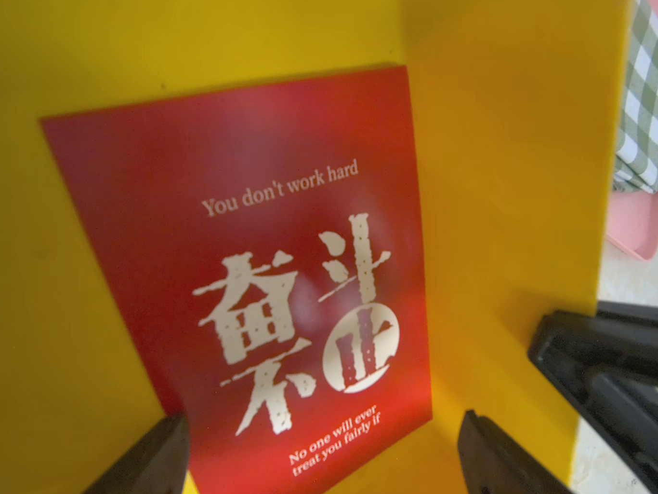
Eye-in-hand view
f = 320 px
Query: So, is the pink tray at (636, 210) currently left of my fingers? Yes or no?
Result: no
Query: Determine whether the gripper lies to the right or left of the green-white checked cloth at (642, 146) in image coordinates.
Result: left
